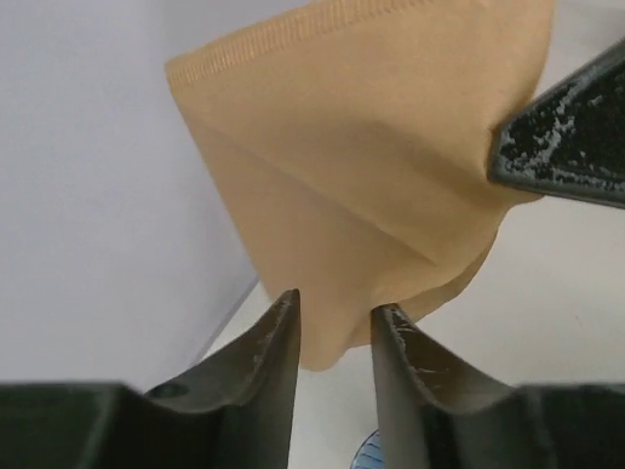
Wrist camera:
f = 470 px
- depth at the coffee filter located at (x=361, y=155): 115mm
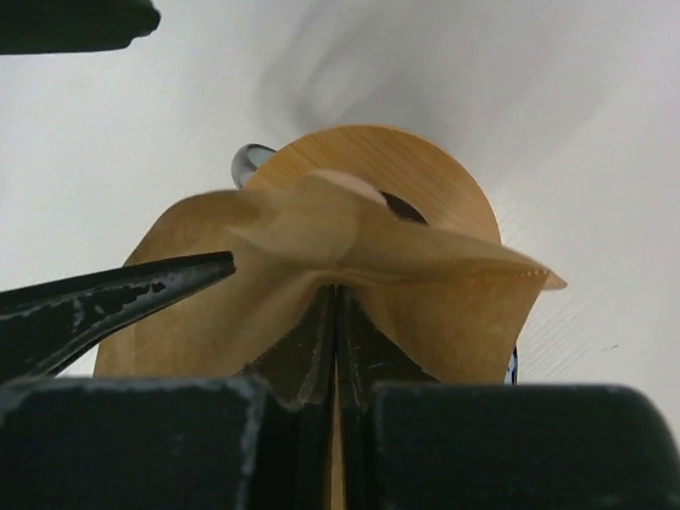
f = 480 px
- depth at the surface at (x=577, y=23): 259mm
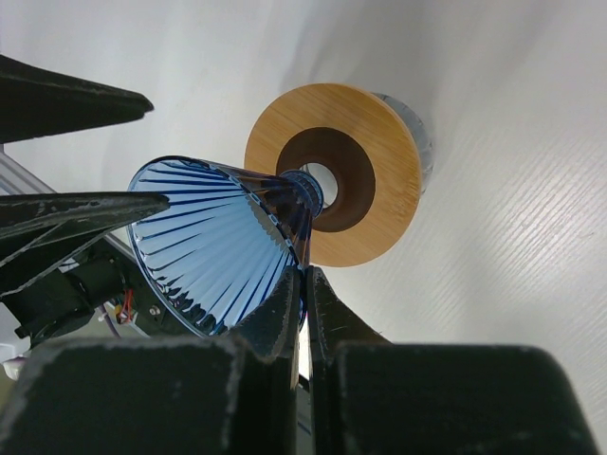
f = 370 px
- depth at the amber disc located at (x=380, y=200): 236mm
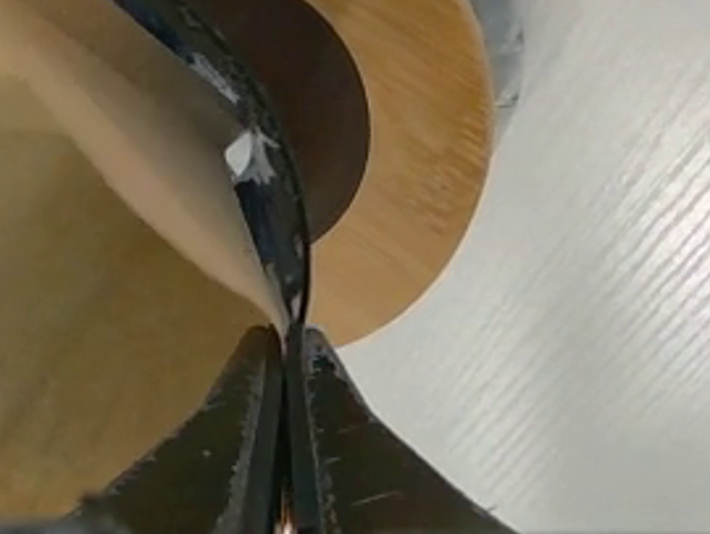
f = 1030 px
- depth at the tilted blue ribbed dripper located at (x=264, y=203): 152mm
